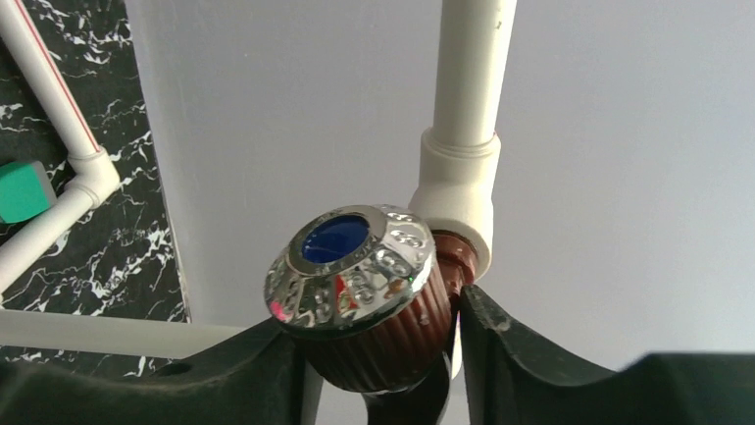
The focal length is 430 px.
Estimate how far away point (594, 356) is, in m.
0.720
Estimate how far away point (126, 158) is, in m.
0.514
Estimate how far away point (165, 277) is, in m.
0.611
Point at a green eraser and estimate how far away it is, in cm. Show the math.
Location: (26, 191)
Opposite edges: (26, 162), (28, 218)
Apparent size = √((28 − 26)² + (218 − 162)²) = 56 px
Actual size ≈ 4.8 cm
Distance from the camera = focal length × actual size / apparent size = 430 × 4.8 / 56 = 36.9 cm
